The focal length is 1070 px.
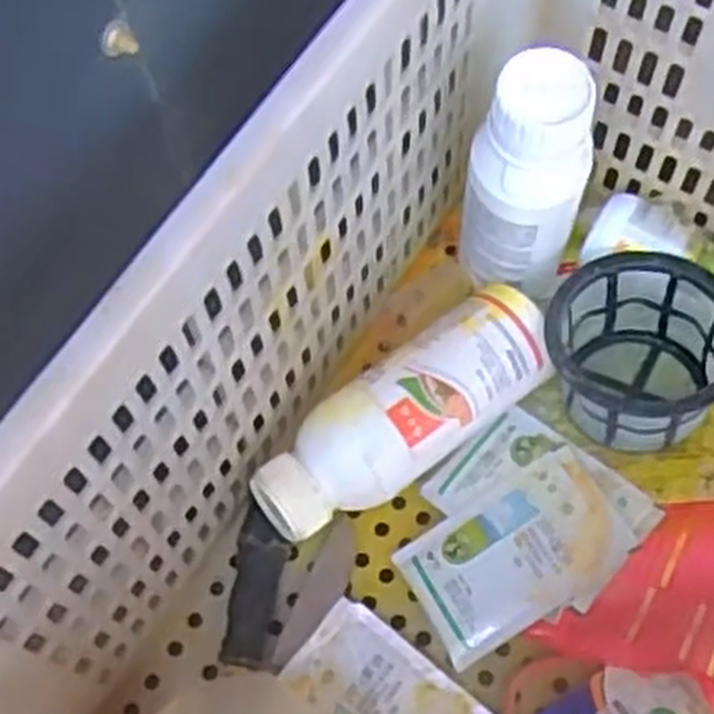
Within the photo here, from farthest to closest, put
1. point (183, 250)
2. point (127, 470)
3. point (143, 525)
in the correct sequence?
point (143, 525), point (127, 470), point (183, 250)

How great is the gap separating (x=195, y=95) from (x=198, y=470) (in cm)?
19.5

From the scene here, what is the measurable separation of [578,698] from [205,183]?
1.220 feet

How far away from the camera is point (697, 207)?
702 millimetres

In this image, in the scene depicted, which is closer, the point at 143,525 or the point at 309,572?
the point at 143,525

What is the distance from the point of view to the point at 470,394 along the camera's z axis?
0.634 meters

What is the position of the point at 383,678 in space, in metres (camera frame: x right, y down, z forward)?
(0.015, 0.188, 0.624)

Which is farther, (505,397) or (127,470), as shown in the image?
(505,397)

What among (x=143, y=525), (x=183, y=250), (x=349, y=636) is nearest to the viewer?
(x=183, y=250)

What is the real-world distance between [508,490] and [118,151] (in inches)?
12.15

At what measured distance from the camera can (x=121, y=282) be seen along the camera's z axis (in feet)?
1.416

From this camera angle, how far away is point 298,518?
61.6 centimetres

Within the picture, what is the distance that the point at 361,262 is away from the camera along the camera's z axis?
645 mm

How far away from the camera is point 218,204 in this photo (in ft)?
1.448

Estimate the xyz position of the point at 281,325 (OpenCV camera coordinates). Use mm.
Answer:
(-40, -17, 576)

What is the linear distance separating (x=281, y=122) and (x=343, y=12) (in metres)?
0.061

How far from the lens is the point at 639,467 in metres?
0.657

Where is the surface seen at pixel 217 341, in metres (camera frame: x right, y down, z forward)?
(-0.066, -0.008, 0.510)

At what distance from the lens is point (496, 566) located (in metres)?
0.638

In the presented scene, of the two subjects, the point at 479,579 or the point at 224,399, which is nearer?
the point at 224,399

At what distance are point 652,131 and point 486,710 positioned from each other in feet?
1.200

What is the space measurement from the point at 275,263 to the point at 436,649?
0.264 m

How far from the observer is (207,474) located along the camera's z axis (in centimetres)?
58.9
